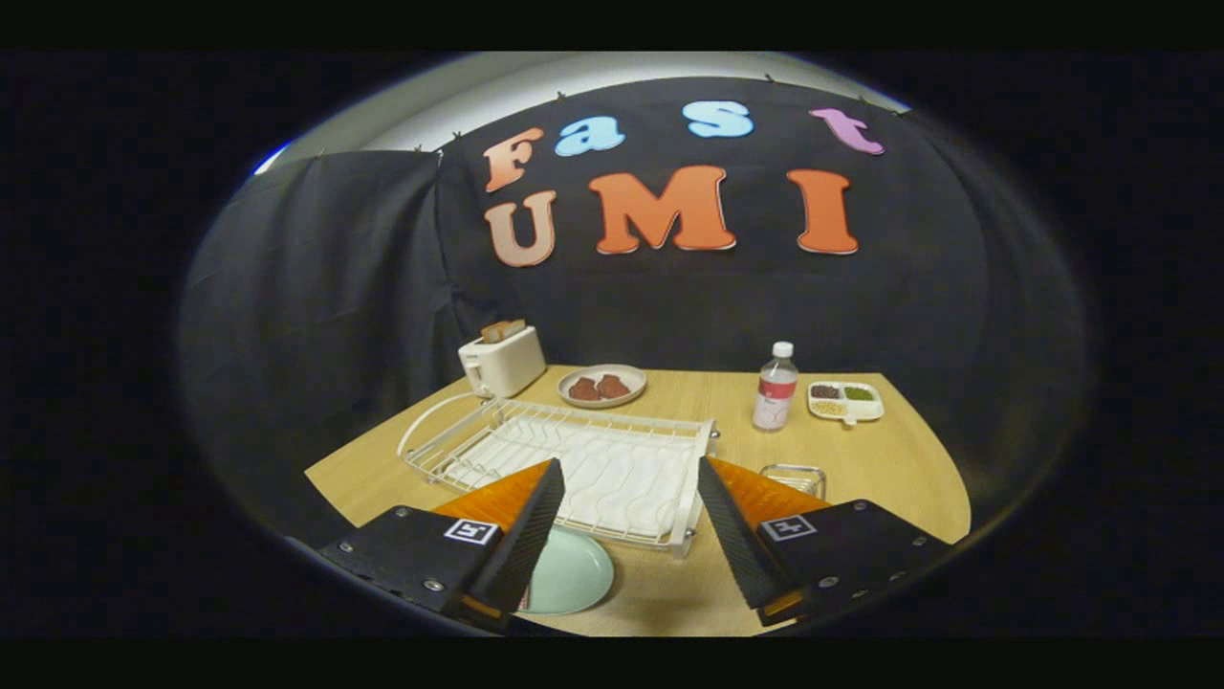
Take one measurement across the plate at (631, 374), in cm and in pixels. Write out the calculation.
Real size ≈ 20.1 cm
Edges: (557, 390), (645, 382)
Size in pixels = √((645 − 557)² + (390 − 382)²) = 88 px
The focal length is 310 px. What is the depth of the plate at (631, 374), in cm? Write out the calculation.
Depth = focal length × real size ÷ size in pixels = 310 × 20.1 ÷ 88 = 70.8 cm
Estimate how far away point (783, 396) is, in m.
0.433
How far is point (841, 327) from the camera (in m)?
0.635
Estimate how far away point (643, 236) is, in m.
0.764
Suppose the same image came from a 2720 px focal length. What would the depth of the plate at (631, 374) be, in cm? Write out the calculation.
Depth = focal length × real size ÷ size in pixels = 2720 × 20.1 ÷ 88 = 621.3 cm
